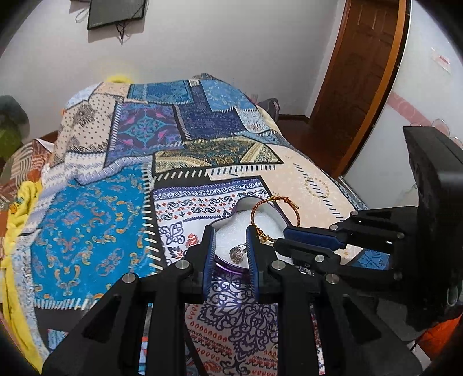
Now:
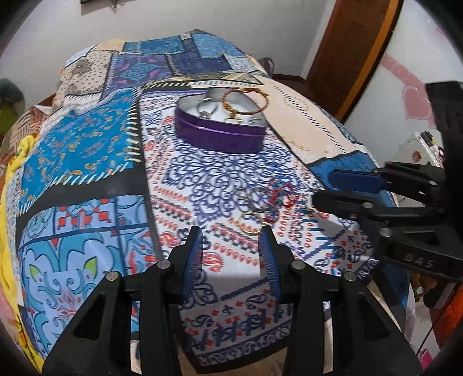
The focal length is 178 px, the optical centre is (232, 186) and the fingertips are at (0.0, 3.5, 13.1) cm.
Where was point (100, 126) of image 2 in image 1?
[111, 227]
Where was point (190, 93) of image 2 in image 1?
[211, 194]
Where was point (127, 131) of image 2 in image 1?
[148, 252]
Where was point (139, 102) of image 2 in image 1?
[154, 206]
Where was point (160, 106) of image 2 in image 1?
[180, 215]
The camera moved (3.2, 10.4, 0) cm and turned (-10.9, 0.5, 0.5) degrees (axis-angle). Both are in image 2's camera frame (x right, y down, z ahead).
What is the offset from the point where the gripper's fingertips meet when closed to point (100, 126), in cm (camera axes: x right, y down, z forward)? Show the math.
In image 1: (111, 227)
Lens distortion: too large to triangulate
Depth by eye ≈ 19.0 cm
Right of the camera ≈ -18.6 cm
Down from the camera ≈ -8.4 cm
From the fingertips = (right, down, depth) − fingertips = (-18.6, -8.4, 19.0) − (0.0, 3.5, 13.1) = (-18.6, -11.9, 5.9) cm
Between the fingers? no
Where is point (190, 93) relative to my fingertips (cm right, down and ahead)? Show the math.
In image 1: (211, 194)
Lens distortion: too large to triangulate
Depth by eye ≈ 24.5 cm
Right of the camera ≈ -6.5 cm
Down from the camera ≈ -14.4 cm
From the fingertips = (right, down, depth) − fingertips = (-6.5, -14.4, 24.5) − (0.0, 3.5, 13.1) = (-6.5, -17.9, 11.4) cm
Between the fingers? no
